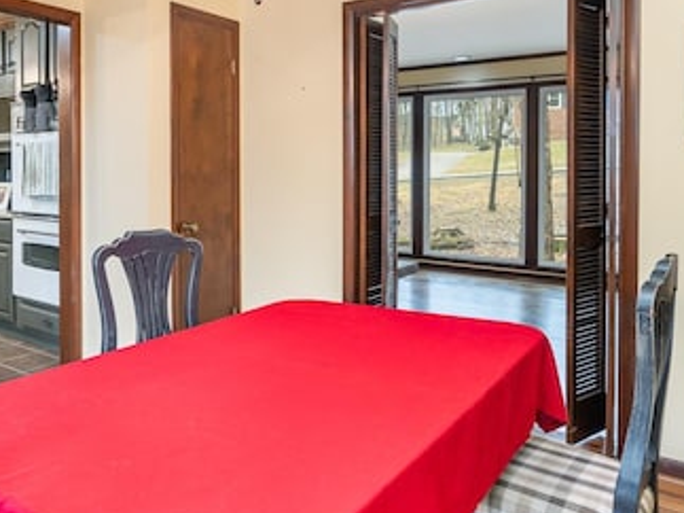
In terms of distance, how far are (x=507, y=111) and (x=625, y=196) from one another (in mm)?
5229

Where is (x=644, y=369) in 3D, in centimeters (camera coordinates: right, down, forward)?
(58, 21, 144)

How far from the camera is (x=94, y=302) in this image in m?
3.52

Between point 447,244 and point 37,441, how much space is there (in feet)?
25.2

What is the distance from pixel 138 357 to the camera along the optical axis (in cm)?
170

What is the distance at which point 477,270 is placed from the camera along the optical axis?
27.2 ft

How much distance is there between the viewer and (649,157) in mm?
2936

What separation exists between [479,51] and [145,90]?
4.90 meters

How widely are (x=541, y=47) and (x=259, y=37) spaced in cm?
430

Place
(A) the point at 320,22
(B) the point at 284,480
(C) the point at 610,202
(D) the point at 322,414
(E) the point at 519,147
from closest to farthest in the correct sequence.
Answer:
(B) the point at 284,480
(D) the point at 322,414
(C) the point at 610,202
(A) the point at 320,22
(E) the point at 519,147

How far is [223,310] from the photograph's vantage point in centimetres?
394

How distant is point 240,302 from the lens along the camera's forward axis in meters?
4.09

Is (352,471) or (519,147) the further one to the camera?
(519,147)

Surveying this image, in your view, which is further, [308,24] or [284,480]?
[308,24]

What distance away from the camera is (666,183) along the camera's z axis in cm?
292

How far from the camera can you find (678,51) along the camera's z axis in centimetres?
283

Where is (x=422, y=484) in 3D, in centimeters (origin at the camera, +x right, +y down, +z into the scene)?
(13, 38, 119)

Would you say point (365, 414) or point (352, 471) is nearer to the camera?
point (352, 471)

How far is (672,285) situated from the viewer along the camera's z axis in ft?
5.47

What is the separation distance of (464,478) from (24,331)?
4104mm

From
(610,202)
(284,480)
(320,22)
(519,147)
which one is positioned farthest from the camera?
(519,147)

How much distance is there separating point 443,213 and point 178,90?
18.4 feet

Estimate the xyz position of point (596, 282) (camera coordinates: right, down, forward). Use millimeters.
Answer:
(1093, 98, 3138)
